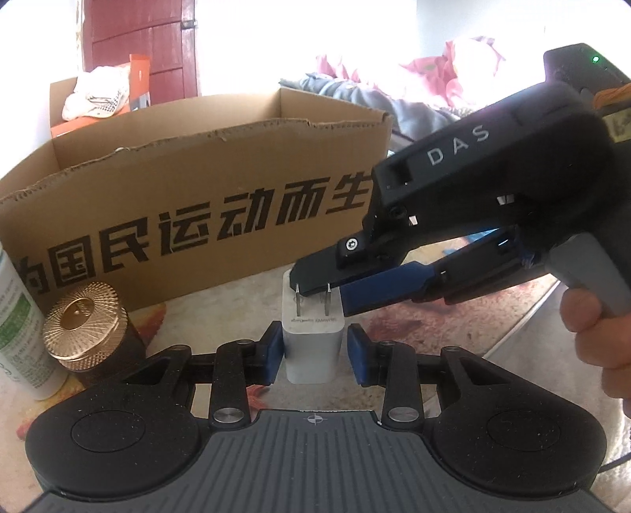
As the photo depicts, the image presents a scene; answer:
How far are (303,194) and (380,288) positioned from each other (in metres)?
0.081

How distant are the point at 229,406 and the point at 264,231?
141 mm

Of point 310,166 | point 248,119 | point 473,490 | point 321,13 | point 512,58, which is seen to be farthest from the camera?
point 321,13

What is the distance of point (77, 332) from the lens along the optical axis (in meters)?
0.109

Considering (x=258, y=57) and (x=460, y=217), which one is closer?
(x=460, y=217)

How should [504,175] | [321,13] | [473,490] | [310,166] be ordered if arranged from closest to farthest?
[473,490] < [504,175] < [310,166] < [321,13]

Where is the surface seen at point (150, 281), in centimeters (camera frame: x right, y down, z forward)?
(-10.8, 1.3, 17.1)

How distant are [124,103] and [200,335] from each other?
3.919 feet

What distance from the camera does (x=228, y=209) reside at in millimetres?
170

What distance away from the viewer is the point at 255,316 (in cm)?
18.4

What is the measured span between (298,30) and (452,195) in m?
2.161

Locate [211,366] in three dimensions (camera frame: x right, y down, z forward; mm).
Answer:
(-35, 35, 90)

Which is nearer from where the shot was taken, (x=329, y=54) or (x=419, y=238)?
(x=419, y=238)

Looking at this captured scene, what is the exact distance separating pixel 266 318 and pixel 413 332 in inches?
3.68

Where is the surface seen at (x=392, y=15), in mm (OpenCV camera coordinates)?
(597, -1935, 1681)

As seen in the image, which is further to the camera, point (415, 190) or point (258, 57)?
point (258, 57)

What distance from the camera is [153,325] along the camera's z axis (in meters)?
0.170

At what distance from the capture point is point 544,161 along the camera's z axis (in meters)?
0.063

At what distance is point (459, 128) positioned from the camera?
70mm

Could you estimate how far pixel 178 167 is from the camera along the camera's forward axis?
5.48 inches

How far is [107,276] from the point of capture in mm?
151

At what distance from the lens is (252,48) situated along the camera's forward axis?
154.9cm

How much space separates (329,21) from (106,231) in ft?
7.321
